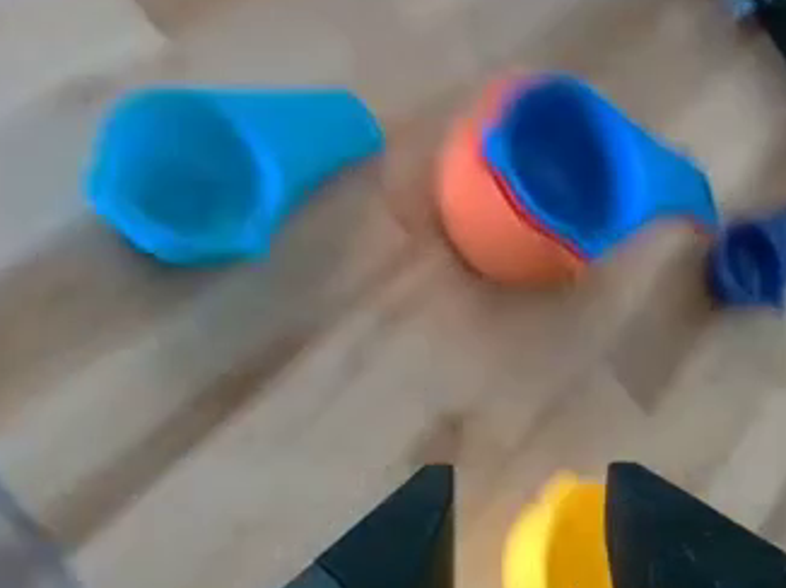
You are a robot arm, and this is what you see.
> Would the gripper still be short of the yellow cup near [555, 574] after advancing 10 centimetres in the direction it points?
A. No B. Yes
B
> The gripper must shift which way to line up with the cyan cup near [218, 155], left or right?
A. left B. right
A
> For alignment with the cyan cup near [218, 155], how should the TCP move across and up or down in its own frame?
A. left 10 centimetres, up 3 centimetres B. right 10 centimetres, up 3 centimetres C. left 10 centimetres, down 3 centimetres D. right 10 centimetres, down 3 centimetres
A
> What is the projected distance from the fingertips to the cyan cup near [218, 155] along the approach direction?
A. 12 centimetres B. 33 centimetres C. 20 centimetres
C
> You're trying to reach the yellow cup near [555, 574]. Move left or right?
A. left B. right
B
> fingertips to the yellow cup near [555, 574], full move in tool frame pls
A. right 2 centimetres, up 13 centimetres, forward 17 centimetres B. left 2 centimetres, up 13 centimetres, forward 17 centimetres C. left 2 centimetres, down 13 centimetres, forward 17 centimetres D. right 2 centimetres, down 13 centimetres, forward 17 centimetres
D
